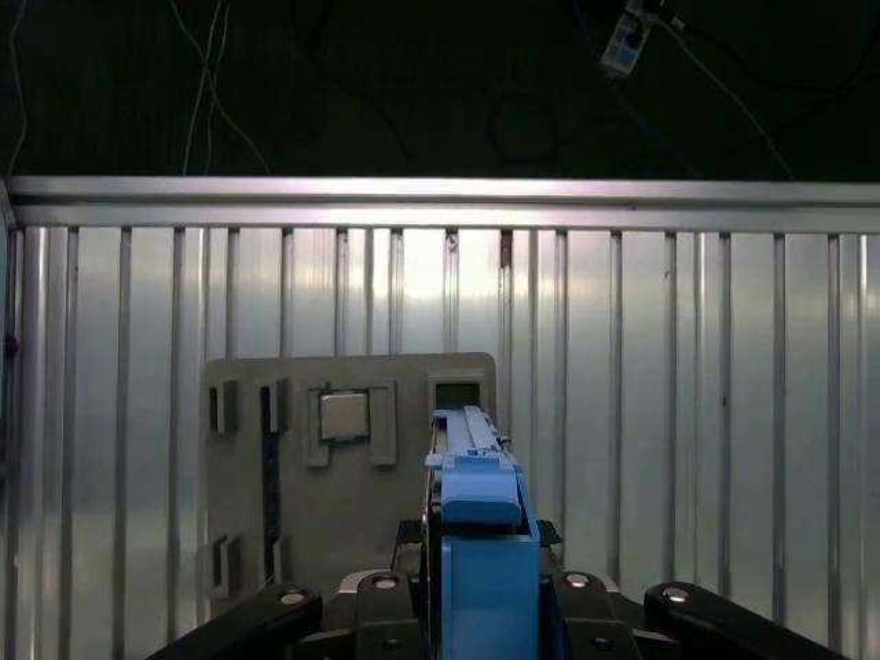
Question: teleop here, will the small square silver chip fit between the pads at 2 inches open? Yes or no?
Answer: Yes.

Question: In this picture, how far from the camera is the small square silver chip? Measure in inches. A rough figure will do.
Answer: 15 inches.

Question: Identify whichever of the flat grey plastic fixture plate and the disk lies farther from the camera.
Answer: The flat grey plastic fixture plate.

